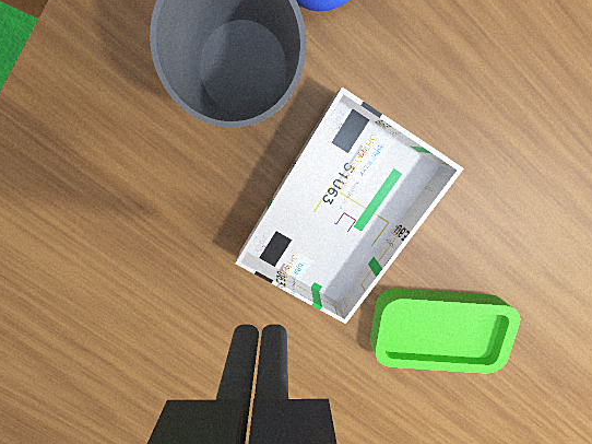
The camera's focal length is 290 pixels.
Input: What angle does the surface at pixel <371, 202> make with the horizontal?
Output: approx. 0 degrees
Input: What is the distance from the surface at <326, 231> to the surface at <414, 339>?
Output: approx. 11.7 cm
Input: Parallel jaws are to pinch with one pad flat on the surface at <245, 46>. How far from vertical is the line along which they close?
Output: approx. 0 degrees
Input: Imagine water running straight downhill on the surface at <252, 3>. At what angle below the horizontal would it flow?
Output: approx. 81 degrees
